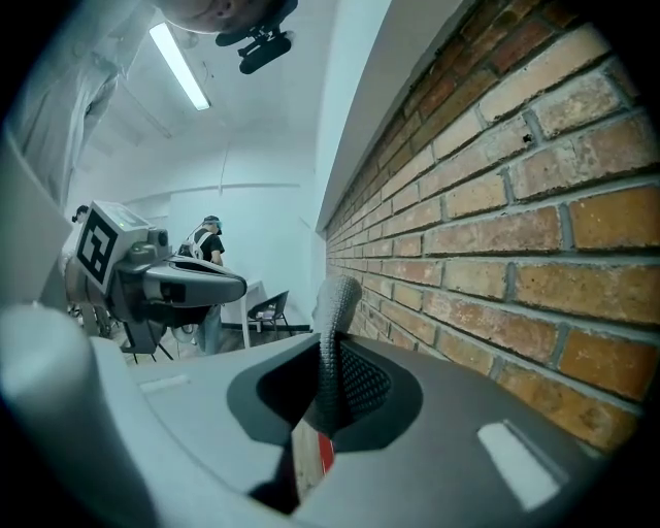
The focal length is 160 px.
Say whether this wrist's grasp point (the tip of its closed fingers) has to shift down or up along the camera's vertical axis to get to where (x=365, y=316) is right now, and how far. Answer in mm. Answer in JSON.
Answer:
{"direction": "down", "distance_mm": 178}

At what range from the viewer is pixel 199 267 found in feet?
0.52

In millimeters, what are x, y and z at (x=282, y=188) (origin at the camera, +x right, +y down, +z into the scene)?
(-683, -1023, 2098)

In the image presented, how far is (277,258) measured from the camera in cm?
209.6

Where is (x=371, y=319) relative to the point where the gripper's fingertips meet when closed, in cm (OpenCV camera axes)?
(16.2, 16.8, 43.3)

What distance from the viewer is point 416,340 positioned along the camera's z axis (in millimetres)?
293

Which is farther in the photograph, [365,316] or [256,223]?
[256,223]

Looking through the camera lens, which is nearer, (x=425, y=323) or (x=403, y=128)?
(x=425, y=323)

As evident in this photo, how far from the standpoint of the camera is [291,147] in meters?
2.10

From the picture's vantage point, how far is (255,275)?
2063 mm

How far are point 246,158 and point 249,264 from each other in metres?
1.66

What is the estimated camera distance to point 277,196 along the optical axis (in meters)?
2.09

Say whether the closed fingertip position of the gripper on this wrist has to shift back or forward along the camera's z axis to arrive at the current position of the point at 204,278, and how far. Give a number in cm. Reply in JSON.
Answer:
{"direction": "forward", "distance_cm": 1.9}

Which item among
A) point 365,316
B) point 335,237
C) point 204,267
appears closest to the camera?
point 204,267

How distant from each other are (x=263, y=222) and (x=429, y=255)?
2.18 meters

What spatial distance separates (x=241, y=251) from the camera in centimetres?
203.9

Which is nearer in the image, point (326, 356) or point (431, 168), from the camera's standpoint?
point (326, 356)

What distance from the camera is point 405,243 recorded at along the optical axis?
35.5 centimetres

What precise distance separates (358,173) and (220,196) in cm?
228.2

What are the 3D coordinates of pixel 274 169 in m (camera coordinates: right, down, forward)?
(-0.811, -1.331, 2.076)

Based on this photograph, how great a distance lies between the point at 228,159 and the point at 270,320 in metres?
2.51

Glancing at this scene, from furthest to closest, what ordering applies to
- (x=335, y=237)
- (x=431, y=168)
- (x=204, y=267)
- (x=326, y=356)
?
(x=335, y=237)
(x=431, y=168)
(x=204, y=267)
(x=326, y=356)

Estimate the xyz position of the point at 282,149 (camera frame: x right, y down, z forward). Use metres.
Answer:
(-0.733, -1.708, 2.082)

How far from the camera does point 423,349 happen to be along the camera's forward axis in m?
0.27

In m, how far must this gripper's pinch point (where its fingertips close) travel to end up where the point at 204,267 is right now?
0.16

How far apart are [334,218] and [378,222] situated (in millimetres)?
896

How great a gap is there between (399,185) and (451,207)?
0.19 m
